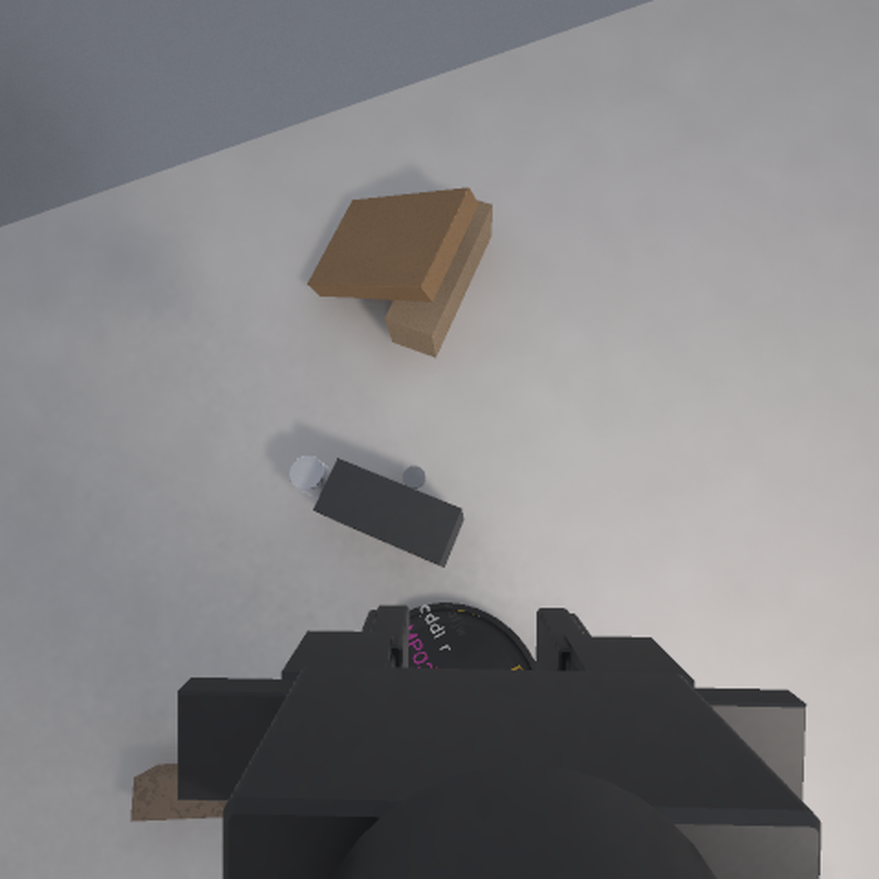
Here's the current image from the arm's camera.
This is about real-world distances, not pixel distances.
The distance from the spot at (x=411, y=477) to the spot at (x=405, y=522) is 7.5 centimetres.
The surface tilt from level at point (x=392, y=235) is 27°.
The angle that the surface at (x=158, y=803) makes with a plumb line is 90°.
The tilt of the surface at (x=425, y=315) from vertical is 90°.
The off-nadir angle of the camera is 16°.
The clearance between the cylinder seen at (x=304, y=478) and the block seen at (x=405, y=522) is 1.1 centimetres.
